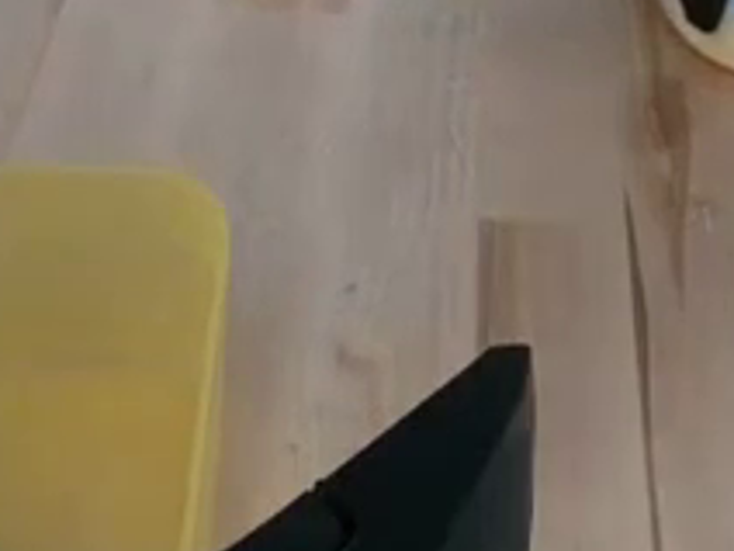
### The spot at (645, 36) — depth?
Depth: 37.2 cm.

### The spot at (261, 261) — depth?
Depth: 31.9 cm.

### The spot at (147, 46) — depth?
Depth: 36.5 cm.

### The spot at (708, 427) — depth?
Depth: 28.9 cm.

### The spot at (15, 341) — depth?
Depth: 29.2 cm.

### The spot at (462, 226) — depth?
Depth: 32.6 cm.

